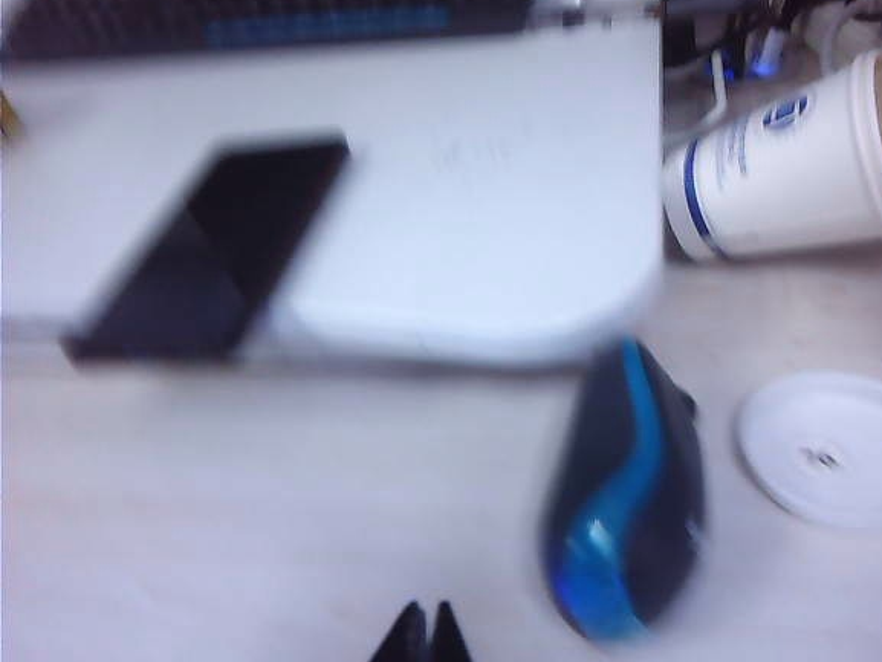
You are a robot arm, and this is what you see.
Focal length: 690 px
Tell me the sideways distance I'd have to cover to line up with the phone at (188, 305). Measure in mm. Answer in JSON. Count right as positive. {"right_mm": -116}
Am I to the right of the blue-and-grey mouse, meaning I should slide left? Answer in JSON. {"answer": false}
Tell me the along-axis distance from the gripper's tips to the phone. Measure in mm. Answer in JSON. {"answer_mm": 176}
What forward advance puts the fingertips level with the blue-and-grey mouse? Measure in mm. Answer in JSON. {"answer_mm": 74}
